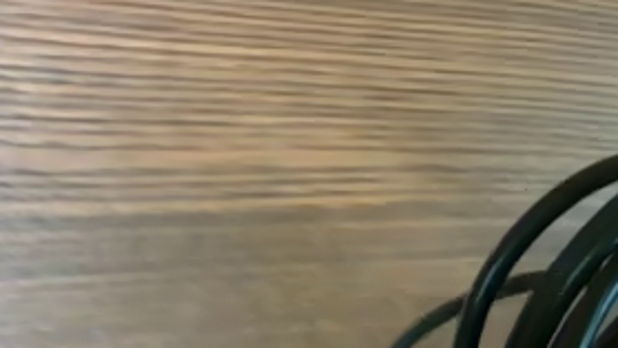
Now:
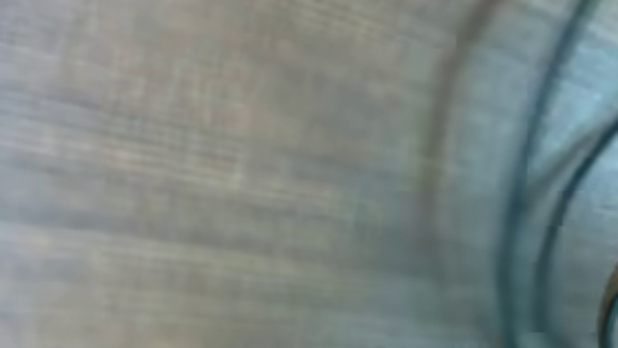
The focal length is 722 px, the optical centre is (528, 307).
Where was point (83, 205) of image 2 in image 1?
out of view
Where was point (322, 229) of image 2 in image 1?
out of view
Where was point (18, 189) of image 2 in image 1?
out of view
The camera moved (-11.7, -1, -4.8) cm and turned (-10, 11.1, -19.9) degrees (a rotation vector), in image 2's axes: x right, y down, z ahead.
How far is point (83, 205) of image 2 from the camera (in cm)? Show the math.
In image 1: out of view, so can't triangulate
Estimated depth ≈ 15.1 cm
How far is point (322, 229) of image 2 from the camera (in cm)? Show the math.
In image 1: out of view, so can't triangulate
Estimated depth ≈ 18.1 cm
